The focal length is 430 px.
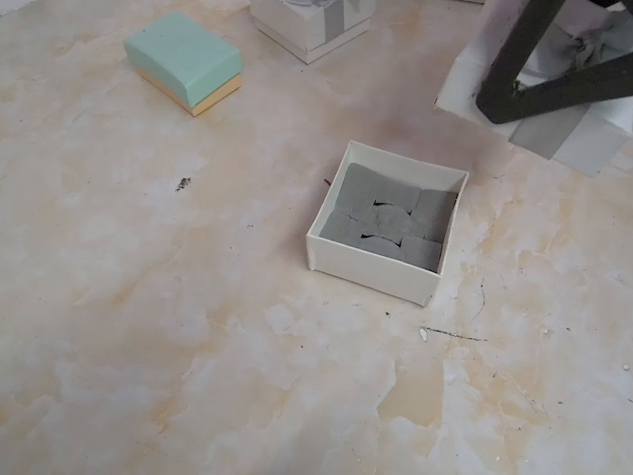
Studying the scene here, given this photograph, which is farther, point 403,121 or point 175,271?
point 403,121

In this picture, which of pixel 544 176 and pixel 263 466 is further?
pixel 544 176

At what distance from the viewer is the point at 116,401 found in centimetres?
20.9

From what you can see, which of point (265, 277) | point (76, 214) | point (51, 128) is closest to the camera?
point (265, 277)

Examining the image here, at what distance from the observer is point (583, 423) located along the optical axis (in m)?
0.205

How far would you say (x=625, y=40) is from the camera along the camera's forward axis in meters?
0.198

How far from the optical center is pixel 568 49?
19.3 centimetres

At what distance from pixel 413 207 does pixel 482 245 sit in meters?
0.046

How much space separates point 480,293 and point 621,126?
3.90 inches

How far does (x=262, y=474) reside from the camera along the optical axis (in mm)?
191

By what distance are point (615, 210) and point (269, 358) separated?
0.233m

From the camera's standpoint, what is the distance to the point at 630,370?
8.66 inches

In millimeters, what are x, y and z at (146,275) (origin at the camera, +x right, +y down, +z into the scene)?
(-101, 22, 253)

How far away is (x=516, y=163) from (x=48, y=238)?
31.1cm

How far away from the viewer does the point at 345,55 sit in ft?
1.237

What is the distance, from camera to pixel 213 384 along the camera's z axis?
0.705 ft

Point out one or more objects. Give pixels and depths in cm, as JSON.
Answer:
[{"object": "open box", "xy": [376, 275], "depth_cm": 23.9}]

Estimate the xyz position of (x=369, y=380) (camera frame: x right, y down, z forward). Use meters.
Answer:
(0.027, 0.069, 0.217)
